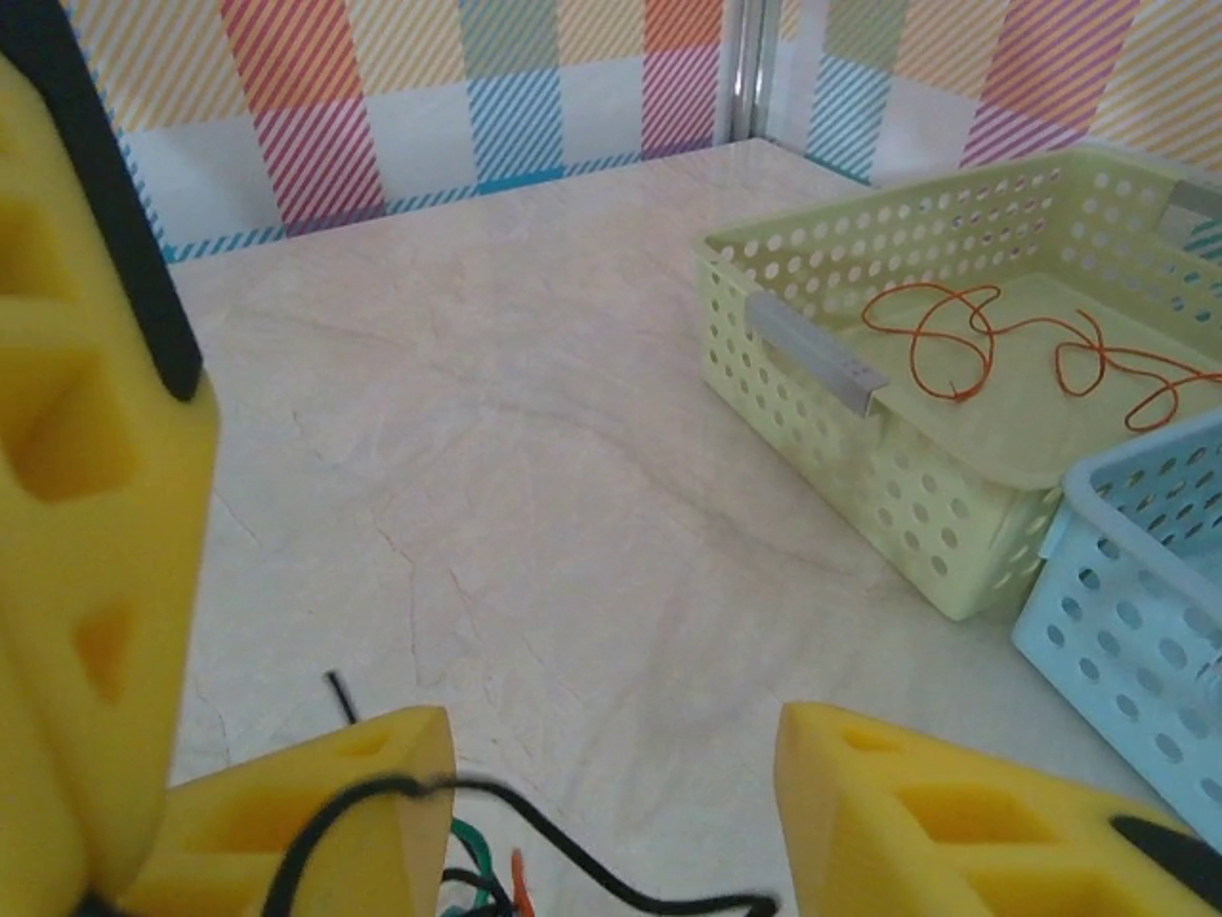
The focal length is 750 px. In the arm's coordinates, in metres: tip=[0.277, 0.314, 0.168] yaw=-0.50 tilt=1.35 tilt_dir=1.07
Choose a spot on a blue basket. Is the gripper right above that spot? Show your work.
Blue basket: pixel (1146, 631)
Going straight down, the gripper lands: below the picture
Offset right in the picture ~ 0.160 m
Offset up in the picture ~ 0.089 m
Picture right, in the arm's axes = (cos(yaw), sin(yaw)) = (cos(-0.50), sin(-0.50)) = (0.878, -0.479)
Picture up, in the arm's axes = (-sin(yaw), cos(yaw)) = (0.479, 0.878)
Move = offset right * picture right + offset up * picture up = 0.160 * (0.878, -0.479) + 0.089 * (0.479, 0.878) = (0.183, 0.002) m
Goal = tip + move = (0.277, 0.314) + (0.183, 0.002) = (0.460, 0.316) m
Length of the move = sqrt(0.183**2 + 0.002**2) = 0.183 m
Lined up (within 0.02 m)? 0.183 >= 0.02, so no
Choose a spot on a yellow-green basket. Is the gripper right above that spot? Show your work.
Yellow-green basket: pixel (841, 384)
Going straight down, the gripper lands: below the picture
Offset right in the picture ~ 0.088 m
Offset up in the picture ~ 0.187 m
Picture right, in the arm's axes = (cos(yaw), sin(yaw)) = (cos(-0.50), sin(-0.50)) = (0.878, -0.479)
Picture up, in the arm's axes = (-sin(yaw), cos(yaw)) = (0.479, 0.878)
Move = offset right * picture right + offset up * picture up = 0.088 * (0.878, -0.479) + 0.187 * (0.479, 0.878) = (0.167, 0.122) m
Goal = tip + move = (0.277, 0.314) + (0.167, 0.122) = (0.444, 0.436) m
Length of the move = sqrt(0.167**2 + 0.122**2) = 0.207 m
Lined up (within 0.02 m)? 0.207 >= 0.02, so no
